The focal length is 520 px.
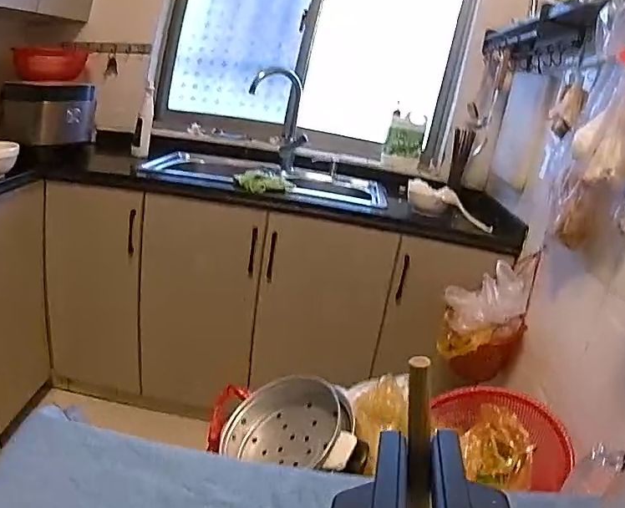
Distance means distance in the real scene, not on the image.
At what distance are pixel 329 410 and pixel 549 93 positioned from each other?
1.063 metres

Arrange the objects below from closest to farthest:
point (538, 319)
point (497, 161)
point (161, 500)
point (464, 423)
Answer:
point (161, 500) → point (464, 423) → point (538, 319) → point (497, 161)

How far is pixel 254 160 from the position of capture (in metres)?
1.846

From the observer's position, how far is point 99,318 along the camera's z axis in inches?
60.81

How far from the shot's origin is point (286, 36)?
1.912m

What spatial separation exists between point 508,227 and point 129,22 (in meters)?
1.599

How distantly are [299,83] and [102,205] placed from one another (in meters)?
0.796

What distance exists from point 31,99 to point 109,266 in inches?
22.34

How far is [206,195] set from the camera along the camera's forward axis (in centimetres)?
139.7

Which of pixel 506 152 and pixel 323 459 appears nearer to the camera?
pixel 323 459

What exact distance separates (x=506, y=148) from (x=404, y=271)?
1.858 ft

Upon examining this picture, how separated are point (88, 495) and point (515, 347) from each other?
43.36 inches

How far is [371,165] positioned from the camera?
189.0 centimetres

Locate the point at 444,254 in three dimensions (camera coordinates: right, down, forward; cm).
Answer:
(36.3, -0.1, 138.3)

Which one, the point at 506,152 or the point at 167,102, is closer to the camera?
the point at 506,152

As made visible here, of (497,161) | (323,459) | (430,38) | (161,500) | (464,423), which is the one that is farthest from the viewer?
(430,38)

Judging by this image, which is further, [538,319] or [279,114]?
[279,114]

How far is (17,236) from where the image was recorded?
1316 mm

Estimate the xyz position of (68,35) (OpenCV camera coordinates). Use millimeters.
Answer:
(-1026, -901, 1801)

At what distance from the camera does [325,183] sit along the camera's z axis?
5.387ft

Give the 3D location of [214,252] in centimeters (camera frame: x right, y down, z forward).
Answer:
(-28.0, -0.7, 144.3)

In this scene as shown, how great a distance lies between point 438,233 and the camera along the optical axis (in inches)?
53.89

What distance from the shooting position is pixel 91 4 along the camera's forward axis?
1768mm
